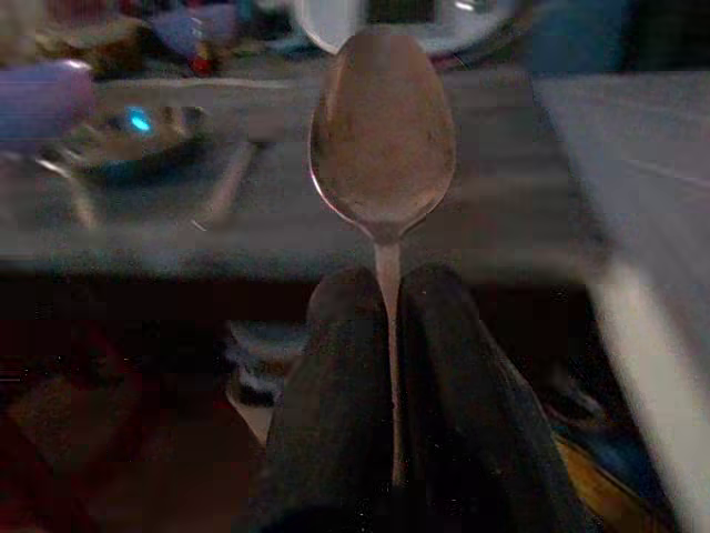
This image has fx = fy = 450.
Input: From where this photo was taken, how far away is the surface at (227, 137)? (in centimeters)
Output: The surface at (227, 137) sits about 42.4 cm away.
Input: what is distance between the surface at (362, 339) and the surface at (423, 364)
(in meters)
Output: About 0.011 m apart.
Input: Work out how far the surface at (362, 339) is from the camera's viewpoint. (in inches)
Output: That's 2.7 in.
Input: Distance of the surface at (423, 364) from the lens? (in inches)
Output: 2.8 in, roughly.
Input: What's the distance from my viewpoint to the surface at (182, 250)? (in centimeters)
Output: 28.4 cm or so.
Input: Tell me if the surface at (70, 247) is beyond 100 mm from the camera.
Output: yes
